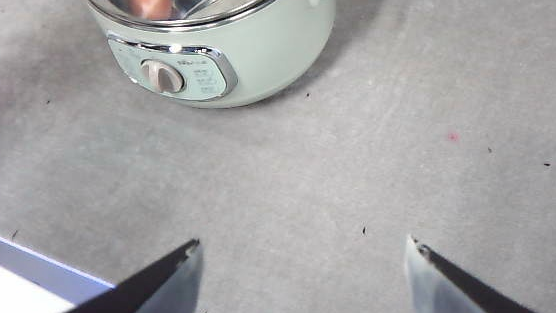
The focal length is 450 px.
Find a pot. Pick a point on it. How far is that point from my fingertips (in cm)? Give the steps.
Where the fingertips would meet: pixel (311, 250), depth ~ 13.4 cm
Pot: pixel (246, 45), depth ~ 39.4 cm
Forward = object depth - fingertip depth = 39.4 - 13.4 = 26.0 cm
Right of the fingertips ~ -5.7 cm
Down from the fingertips ~ -12.9 cm
Total distance = sqrt(forward**2 + right**2 + down**2) = sqrt(26.0**2 + (-5.7)**2 + (-12.9)**2) = 29.6 cm
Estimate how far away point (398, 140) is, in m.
0.456
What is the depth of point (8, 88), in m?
0.532
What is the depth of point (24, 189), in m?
0.470
